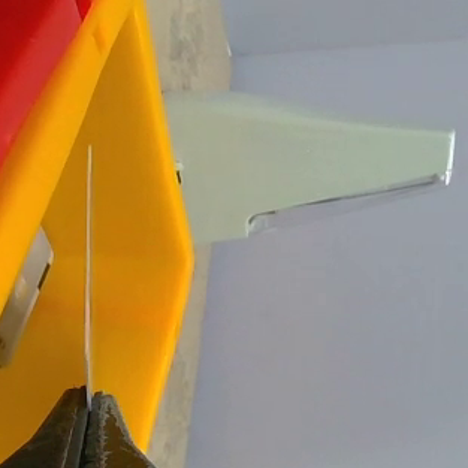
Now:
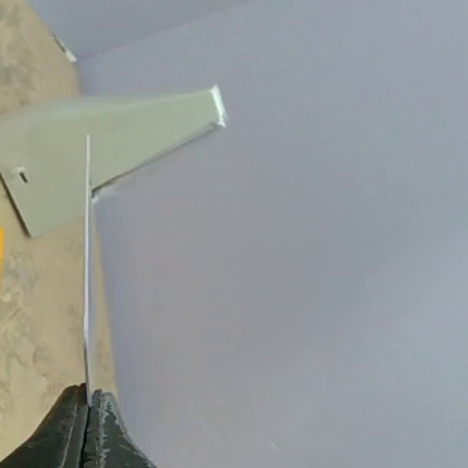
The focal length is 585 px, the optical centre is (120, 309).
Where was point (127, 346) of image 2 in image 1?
[208, 394]
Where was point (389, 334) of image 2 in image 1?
out of view
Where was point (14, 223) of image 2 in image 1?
hidden
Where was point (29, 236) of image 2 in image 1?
hidden
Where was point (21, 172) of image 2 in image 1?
[175, 169]
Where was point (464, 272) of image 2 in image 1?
out of view
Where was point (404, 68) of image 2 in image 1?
out of view
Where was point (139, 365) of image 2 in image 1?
[216, 421]
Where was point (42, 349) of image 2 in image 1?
hidden
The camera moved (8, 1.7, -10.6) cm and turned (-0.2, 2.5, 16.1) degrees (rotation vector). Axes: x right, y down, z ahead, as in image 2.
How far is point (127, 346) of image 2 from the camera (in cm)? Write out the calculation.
Match in image 1: (208, 394)
Lens distortion: small
Corrected for the turn = (208, 394) rotated by (0.2, -2.5, -16.1) degrees = (202, 367)
Shift in x = 202 - 127 = 75 px
Pixels from centre = 202 - 120 = 82 px
Depth = (focal length * move right - pixels from centre * move ahead) / shift = (585 * 8 - 82 * (-10.6)) / 75 = (4680 - (-869.2)) / 75 = 5549.2 / 75 = 74.0 cm
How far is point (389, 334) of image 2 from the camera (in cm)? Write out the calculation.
Match in image 1: out of view, so can't triangulate
Depth: about 64.2 cm
